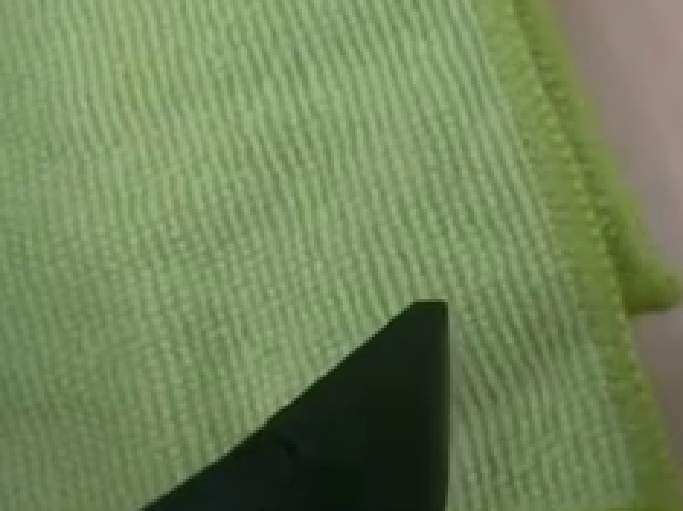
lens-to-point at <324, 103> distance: 139 mm.
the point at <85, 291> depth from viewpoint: 143 mm.
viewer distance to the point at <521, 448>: 122 mm.
